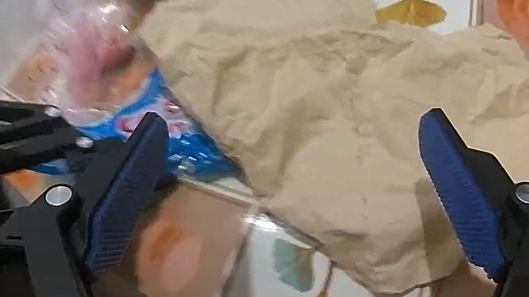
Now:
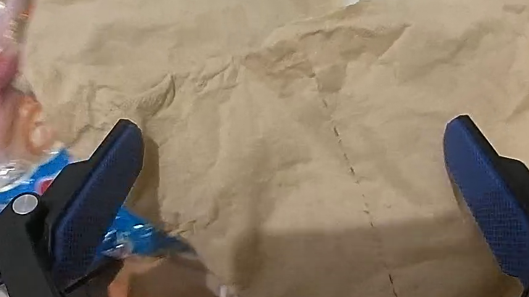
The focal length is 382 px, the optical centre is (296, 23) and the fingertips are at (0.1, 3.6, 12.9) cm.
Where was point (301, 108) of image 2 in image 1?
[331, 81]
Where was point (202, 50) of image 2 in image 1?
[272, 39]
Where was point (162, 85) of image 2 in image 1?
[236, 51]
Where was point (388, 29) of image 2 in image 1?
[400, 41]
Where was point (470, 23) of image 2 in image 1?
[455, 51]
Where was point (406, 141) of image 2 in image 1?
[396, 115]
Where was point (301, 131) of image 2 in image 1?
[328, 96]
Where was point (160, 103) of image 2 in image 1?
[233, 62]
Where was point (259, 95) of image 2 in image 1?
[303, 69]
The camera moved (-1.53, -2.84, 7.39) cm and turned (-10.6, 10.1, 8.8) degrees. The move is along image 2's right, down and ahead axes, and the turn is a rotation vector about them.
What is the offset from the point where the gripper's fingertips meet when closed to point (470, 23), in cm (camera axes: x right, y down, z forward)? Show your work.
Match in image 1: (455, 51)
Lens distortion: large, but it has little effect on this depth
Corrected for the turn = (455, 51) rotated by (10.6, -10.1, -8.8) degrees = (379, -38)
Shift in x = 379 - 470 = -91 px
Pixels from centre = 379 - 296 = 83 px
Depth = (focal length * move right - pixels from centre * move ahead) / shift = (382 * (-1.53) - 83 * 7.39) / (-91) = (-584.46 - 613.37) / (-91) = -1197.83 / (-91) = 13.2 cm
Right of the camera ~ 6.5 cm
Down from the camera ~ 0.0 cm
From the fingertips = (right, down, depth) - fingertips = (6.5, 0.0, 13.2) - (0.1, 3.6, 12.9) = (6.4, -3.6, 0.3) cm
Is that point where the fingertips would close? no
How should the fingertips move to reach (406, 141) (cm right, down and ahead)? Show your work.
Match in image 1: (396, 115)
Lens distortion: small
Corrected for the turn = (396, 115) rotated by (10.6, -10.1, -8.8) degrees = (332, 31)
Shift in y = 31 - 141 = -110 px
Pixels from centre = 31 - 23 = 8 px
Depth = (focal length * move down - pixels from centre * move ahead) / shift = (382 * (-2.84) - 8 * 7.39) / (-110) = (-1084.88 - 59.12) / (-110) = -1144 / (-110) = 10.4 cm
Right of the camera ~ 3.2 cm
Down from the camera ~ 3.4 cm
From the fingertips = (right, down, depth) - fingertips = (3.2, 3.4, 10.4) - (0.1, 3.6, 12.9) = (3.1, -0.2, -2.5) cm
Is that point where the fingertips would close? maybe
